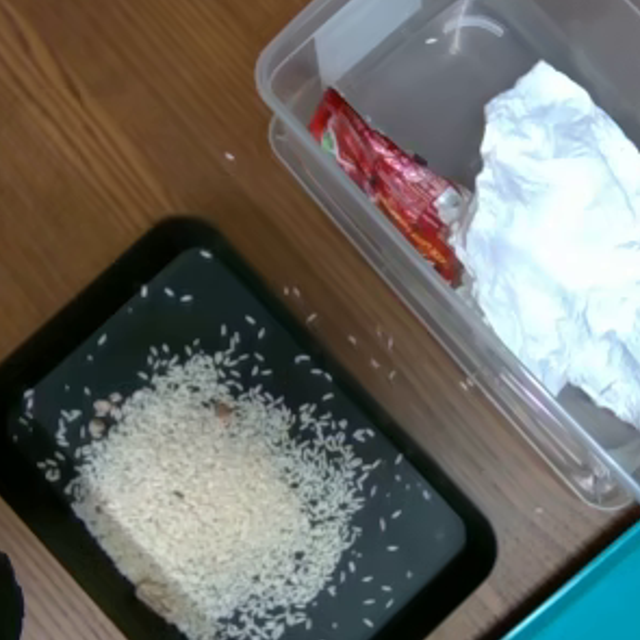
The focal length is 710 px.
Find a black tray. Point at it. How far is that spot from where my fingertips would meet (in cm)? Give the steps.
Where the fingertips would meet: at (354, 592), depth ≈ 9.5 cm
Black tray: at (176, 293), depth ≈ 43.4 cm
Ahead = object depth - fingertip depth = 43.4 - 9.5 = 33.9 cm
Right of the fingertips ≈ -11.3 cm
Down from the fingertips ≈ -6.4 cm
Straight-line distance = sqrt(ahead^2 + right^2 + down^2) = sqrt(33.9^2 + (-11.3)^2 + (-6.4)^2) = 36.3 cm
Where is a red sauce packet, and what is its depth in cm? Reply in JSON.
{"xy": [408, 192], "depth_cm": 42.8}
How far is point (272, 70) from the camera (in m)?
0.350
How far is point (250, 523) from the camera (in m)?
0.420
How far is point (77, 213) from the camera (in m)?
0.439
